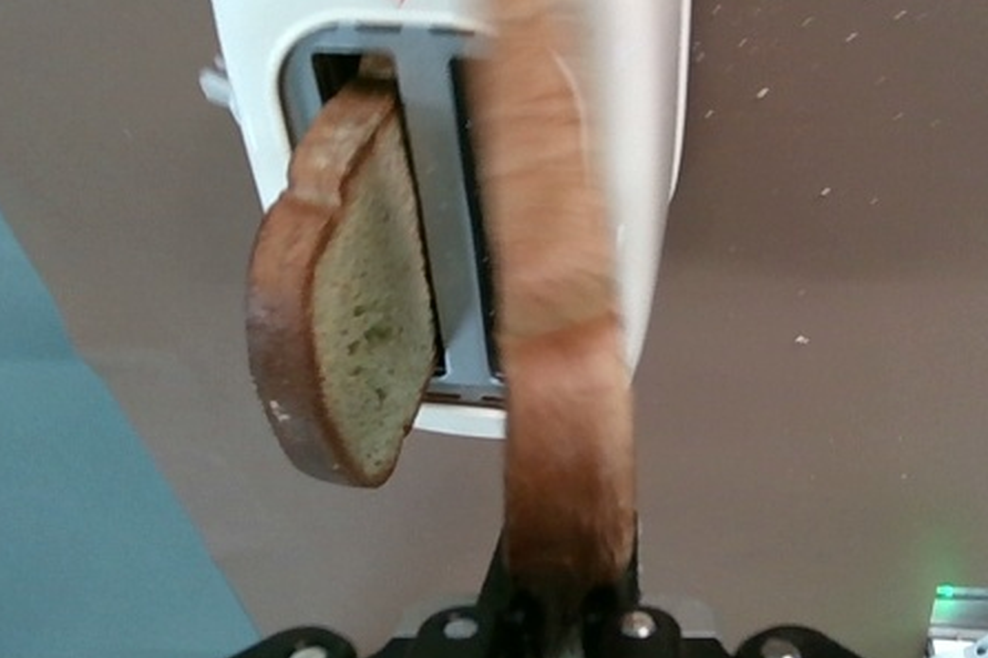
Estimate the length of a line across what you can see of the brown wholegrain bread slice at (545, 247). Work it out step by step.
True span ≈ 1.9 cm
Edge pixels: (493, 251), (614, 242)
Apparent span = sqrt((614 - 493)^2 + (251 - 242)^2) = 121 px
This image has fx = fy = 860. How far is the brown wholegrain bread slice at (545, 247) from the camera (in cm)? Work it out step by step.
Distance = focal length * true span / apparent span = 860 * 1.9 / 121 = 13.5 cm
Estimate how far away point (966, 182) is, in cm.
42.6
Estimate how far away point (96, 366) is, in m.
0.582
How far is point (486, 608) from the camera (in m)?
0.123
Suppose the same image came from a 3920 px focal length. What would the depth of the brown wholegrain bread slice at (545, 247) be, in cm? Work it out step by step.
Distance = focal length * true span / apparent span = 3920 * 1.9 / 121 = 61.6 cm
